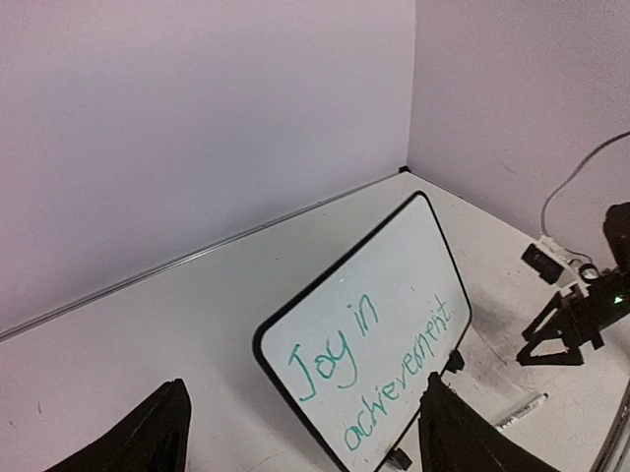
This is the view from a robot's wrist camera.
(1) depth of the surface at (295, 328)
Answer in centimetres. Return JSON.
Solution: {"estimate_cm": 25.8}
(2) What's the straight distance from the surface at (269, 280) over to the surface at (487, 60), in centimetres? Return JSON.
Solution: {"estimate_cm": 66.5}
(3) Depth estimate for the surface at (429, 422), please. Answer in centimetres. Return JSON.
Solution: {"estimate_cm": 8.2}
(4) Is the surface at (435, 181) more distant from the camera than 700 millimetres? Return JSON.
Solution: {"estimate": true}
